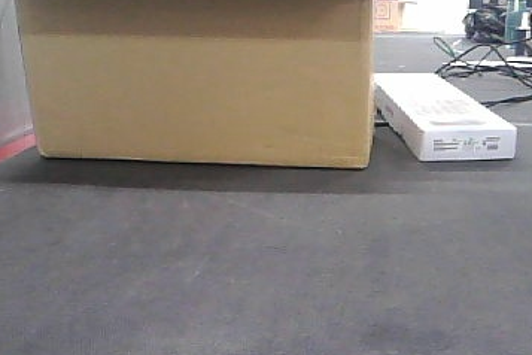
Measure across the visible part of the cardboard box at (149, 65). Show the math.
Actual size ≈ 45.0 cm
Edges: (25, 63), (371, 71)
Size in pixels = √((371 - 25)² + (71 - 63)²) = 346 px
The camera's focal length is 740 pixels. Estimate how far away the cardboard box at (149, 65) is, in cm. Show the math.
Distance from the camera = focal length × actual size / size in pixels = 740 × 45.0 / 346 = 96.2 cm
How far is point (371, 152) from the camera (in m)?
1.099
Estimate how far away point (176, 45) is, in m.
0.947
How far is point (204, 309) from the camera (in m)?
0.587
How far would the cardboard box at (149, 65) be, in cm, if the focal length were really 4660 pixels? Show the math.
Distance from the camera = focal length × actual size / size in pixels = 4660 × 45.0 / 346 = 606.1 cm
